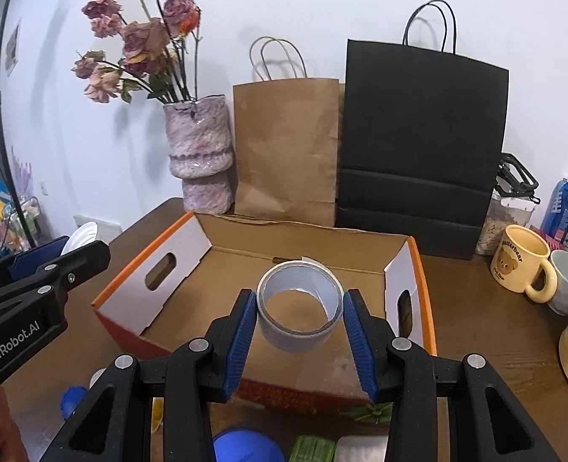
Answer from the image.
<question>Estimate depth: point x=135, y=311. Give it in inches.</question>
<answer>That's 10.4 in.</answer>
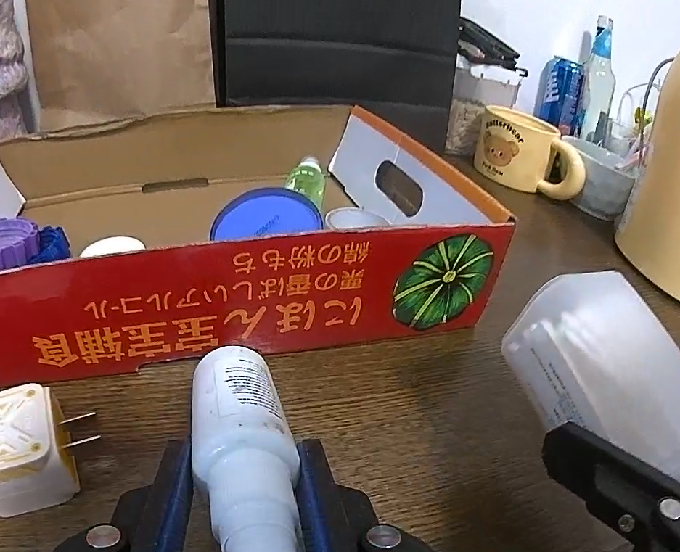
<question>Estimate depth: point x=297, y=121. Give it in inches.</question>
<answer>That's 14.8 in.</answer>
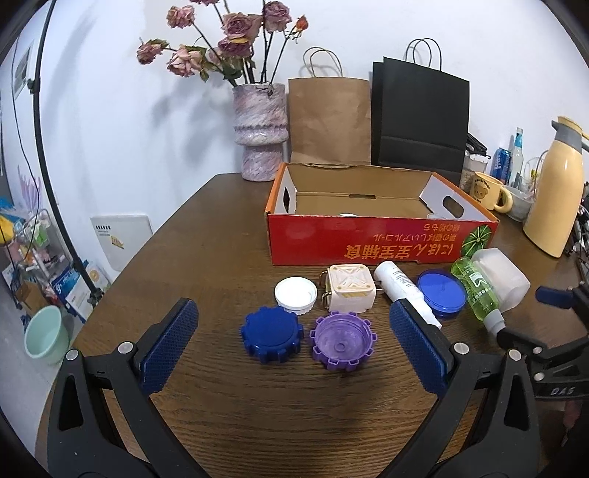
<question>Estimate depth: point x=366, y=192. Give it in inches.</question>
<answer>That's 17.7 in.</answer>
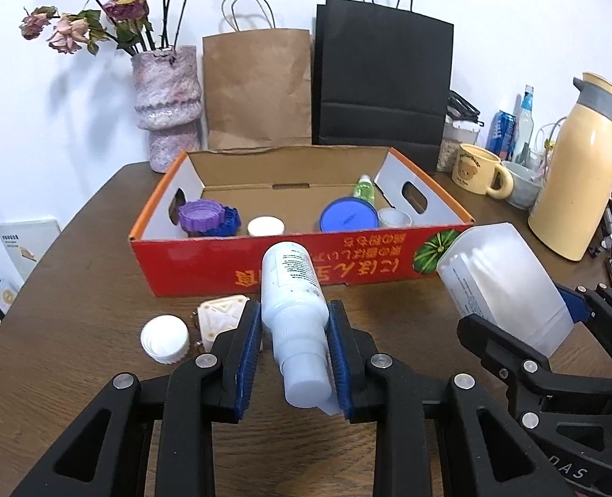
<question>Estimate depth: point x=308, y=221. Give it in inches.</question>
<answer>That's 14.1 in.</answer>
